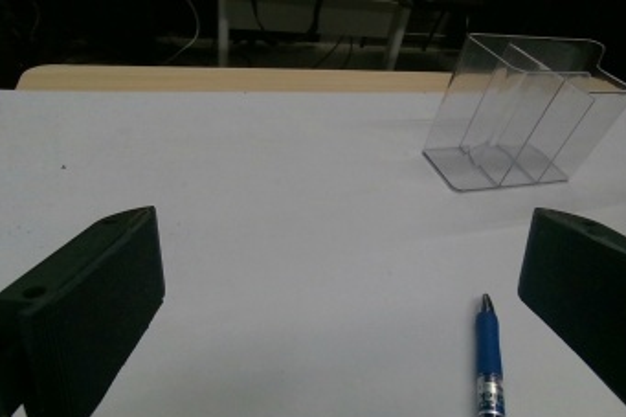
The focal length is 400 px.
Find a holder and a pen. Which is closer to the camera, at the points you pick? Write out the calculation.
Holder: at (533, 105), depth ≈ 27.7 cm
Pen: at (487, 326), depth ≈ 21.5 cm
Compare the depths: 21.5 < 27.7
Answer: pen
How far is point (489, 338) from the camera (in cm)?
21.0
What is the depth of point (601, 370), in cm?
8.2
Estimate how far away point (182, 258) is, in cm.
23.0
